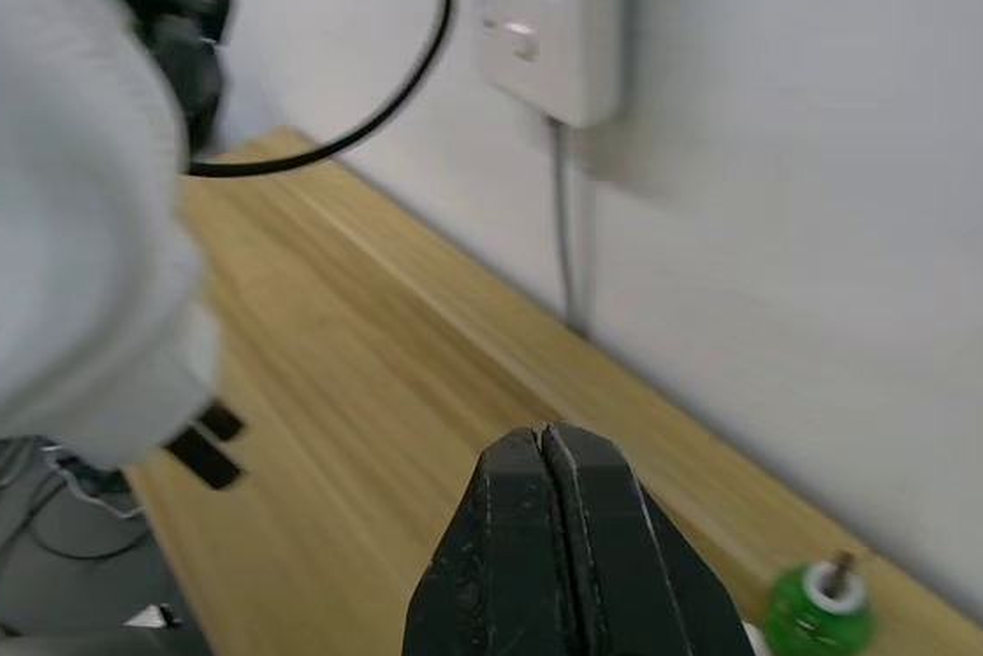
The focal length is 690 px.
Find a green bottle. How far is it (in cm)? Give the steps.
Location: (818, 619)
Opposite edges: (765, 637), (867, 603)
Apparent size = √((867 − 765)² + (637 − 603)²) = 108 px
Actual size ≈ 4.7 cm
Depth = focal length × actual size / apparent size = 690 × 4.7 / 108 = 30.0 cm
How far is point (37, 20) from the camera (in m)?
0.062
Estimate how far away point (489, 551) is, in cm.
6.8
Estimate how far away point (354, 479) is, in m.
0.432
